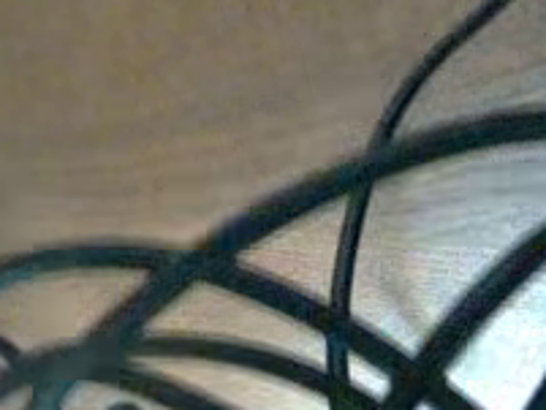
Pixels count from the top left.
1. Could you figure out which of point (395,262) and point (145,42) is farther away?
Point (145,42)
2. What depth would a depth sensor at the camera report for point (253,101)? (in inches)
About 11.7 inches
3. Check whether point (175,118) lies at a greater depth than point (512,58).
Yes
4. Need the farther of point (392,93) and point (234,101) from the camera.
Point (234,101)
